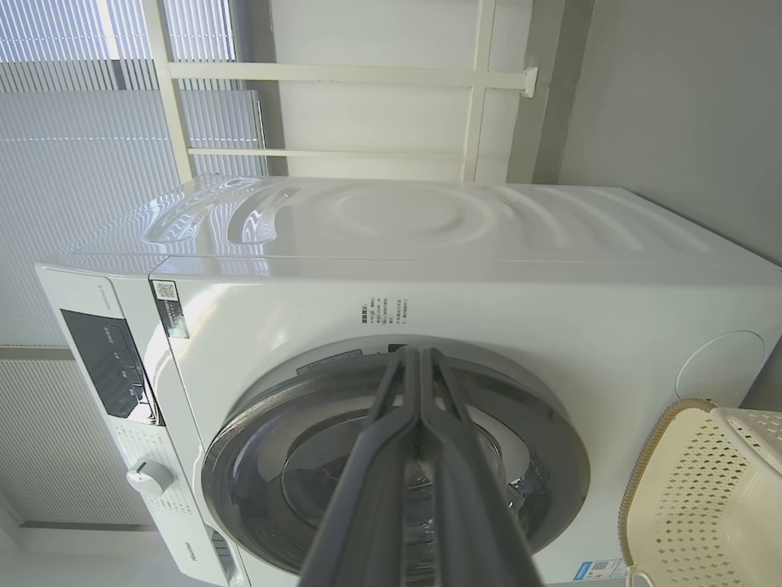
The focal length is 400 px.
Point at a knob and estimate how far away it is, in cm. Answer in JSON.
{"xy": [149, 478], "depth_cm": 47.8}
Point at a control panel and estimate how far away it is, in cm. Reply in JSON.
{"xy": [109, 364], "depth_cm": 41.9}
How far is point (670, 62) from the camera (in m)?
0.667
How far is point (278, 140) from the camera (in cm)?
113.3
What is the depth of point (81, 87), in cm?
109.1
